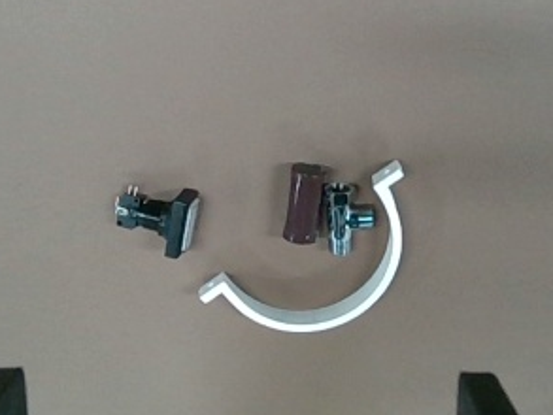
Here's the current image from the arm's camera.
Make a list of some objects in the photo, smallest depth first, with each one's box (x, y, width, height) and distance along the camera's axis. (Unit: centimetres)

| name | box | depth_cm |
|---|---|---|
| black metal fitting | [115, 185, 85, 73] | 58.2 |
| dark brown cylinder | [283, 162, 45, 83] | 58.3 |
| black metal fitting | [325, 183, 51, 74] | 59.5 |

